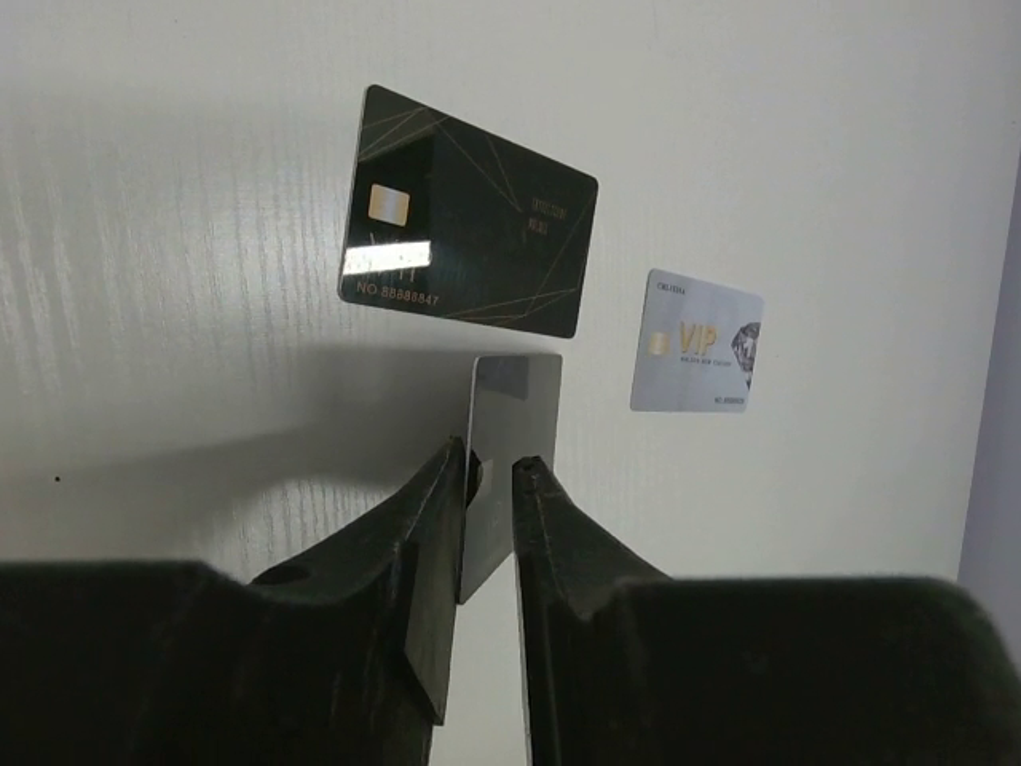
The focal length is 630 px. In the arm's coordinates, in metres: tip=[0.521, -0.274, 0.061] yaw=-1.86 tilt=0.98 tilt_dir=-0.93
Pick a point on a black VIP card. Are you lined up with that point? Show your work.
Black VIP card: at (469, 227)
Spot straight below the gripper: (413, 445)
Offset right in the picture ~ 0.019 m
Offset up in the picture ~ 0.060 m
Picture right, in the arm's axes = (cos(yaw), sin(yaw)) = (cos(-1.86), sin(-1.86)) = (-0.285, -0.958)
Picture up, in the arm's axes = (-sin(yaw), cos(yaw)) = (0.958, -0.285)
Move = offset right * picture right + offset up * picture up = 0.019 * (-0.285, -0.958) + 0.060 * (0.958, -0.285) = (0.052, -0.035) m
Goal = tip + move = (0.521, -0.274) + (0.052, -0.035) = (0.573, -0.309) m
Distance to move = sqrt(0.052**2 + (-0.035)**2) = 0.063 m
Lined up (within 0.02 m)? 0.063 >= 0.02, so no
